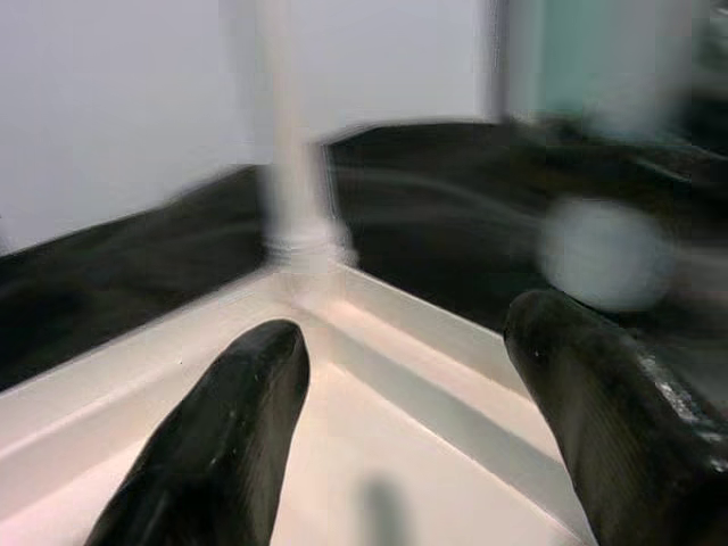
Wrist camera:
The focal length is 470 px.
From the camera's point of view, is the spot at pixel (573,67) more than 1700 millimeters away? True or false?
false

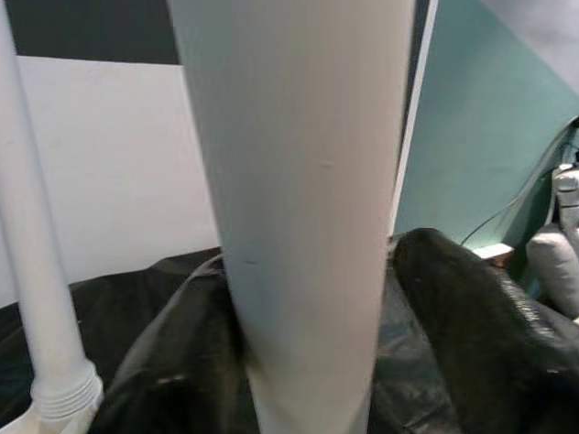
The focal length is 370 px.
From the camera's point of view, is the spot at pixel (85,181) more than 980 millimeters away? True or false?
false

